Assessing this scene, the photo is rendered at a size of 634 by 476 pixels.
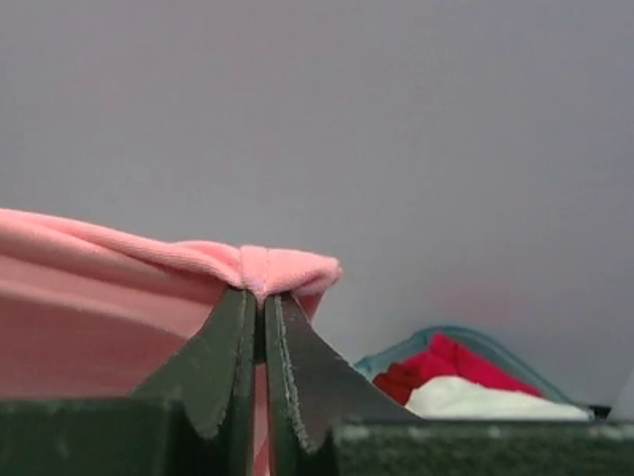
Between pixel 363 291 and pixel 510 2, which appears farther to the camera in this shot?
pixel 363 291

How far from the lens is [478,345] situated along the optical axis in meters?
0.870

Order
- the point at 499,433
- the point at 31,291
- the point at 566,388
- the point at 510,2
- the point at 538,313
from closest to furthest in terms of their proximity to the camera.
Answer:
1. the point at 499,433
2. the point at 31,291
3. the point at 510,2
4. the point at 538,313
5. the point at 566,388

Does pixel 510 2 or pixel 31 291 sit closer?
pixel 31 291

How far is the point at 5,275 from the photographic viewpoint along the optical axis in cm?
14.7

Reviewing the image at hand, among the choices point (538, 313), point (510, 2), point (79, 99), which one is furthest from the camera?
point (538, 313)

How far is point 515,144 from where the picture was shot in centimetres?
73.2

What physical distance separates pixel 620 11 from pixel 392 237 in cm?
35.8

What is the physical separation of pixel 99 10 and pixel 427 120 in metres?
0.412

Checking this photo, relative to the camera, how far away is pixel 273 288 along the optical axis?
0.135 meters

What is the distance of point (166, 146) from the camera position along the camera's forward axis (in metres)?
0.813

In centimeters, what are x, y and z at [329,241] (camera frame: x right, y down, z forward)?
(1.6, 0.5, 84.8)

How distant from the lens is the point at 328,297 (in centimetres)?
90.1

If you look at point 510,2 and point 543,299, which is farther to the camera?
point 543,299

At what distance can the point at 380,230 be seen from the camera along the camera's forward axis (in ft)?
2.706

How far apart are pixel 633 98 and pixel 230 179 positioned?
47.5 centimetres

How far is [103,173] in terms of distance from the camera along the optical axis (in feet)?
2.803

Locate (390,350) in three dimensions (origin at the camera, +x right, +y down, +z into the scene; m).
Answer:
(0.096, 0.149, 0.850)

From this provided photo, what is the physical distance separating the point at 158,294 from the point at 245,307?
4.3cm

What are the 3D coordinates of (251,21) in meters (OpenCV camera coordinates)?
(-0.075, -0.247, 0.706)

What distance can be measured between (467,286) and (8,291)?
0.754 metres

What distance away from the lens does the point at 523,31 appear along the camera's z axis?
66.4 cm

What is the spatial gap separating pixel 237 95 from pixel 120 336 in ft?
2.055
